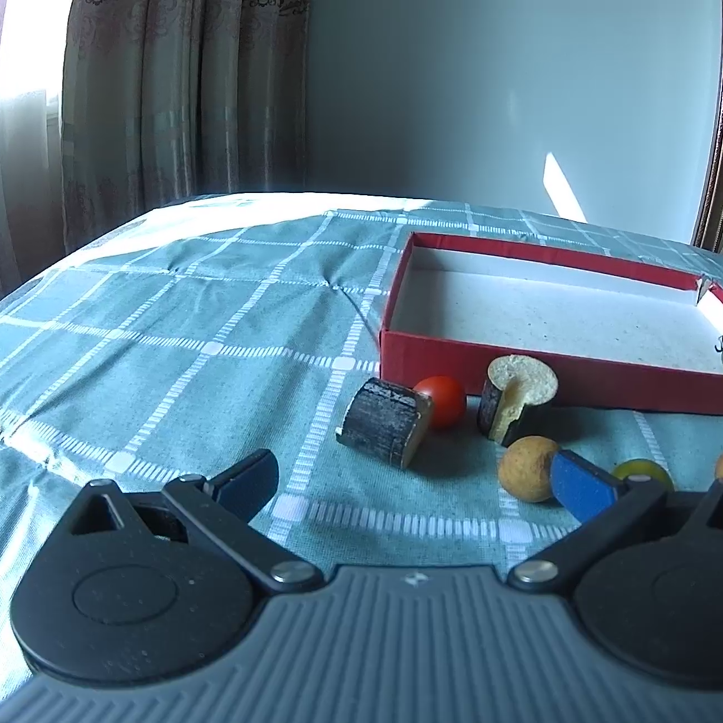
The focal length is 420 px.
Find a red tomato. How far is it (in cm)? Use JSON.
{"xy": [450, 400], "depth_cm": 19.0}
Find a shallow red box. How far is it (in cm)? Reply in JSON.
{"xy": [629, 335], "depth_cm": 29.8}
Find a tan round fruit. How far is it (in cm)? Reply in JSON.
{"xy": [524, 468], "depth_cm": 15.6}
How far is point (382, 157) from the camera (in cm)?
113.5
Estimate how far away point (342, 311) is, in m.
0.290
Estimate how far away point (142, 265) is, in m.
0.342
